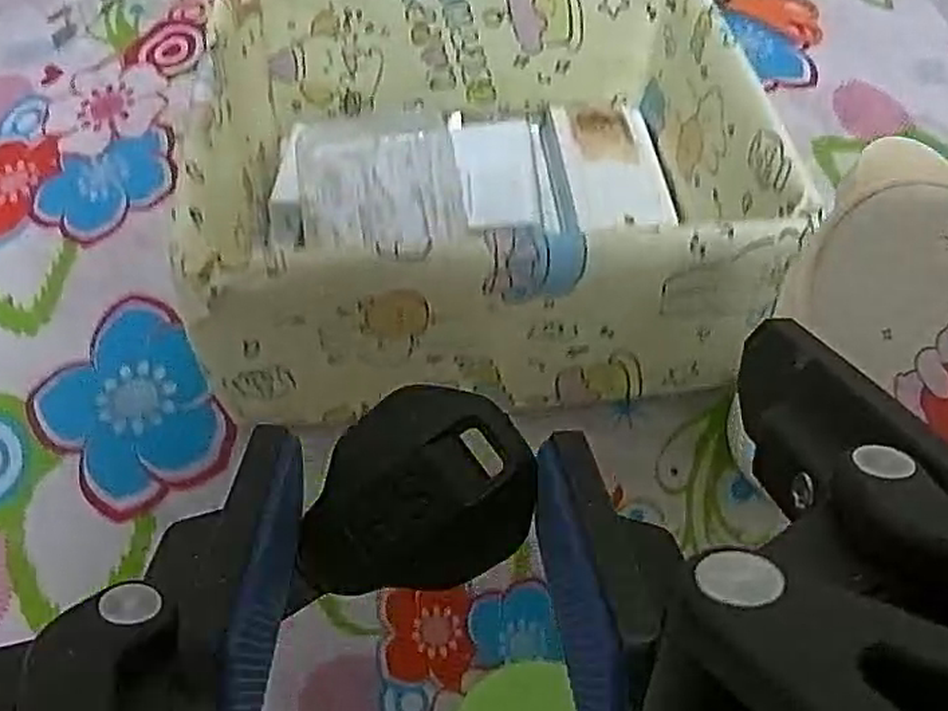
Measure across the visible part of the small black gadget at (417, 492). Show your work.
True size: about 3.3 cm
Endpoints: (417, 385), (417, 592)
Size in the image = 592 - 385 = 207 px
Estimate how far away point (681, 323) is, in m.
0.253
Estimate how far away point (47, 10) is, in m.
0.473
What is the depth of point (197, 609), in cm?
7.2
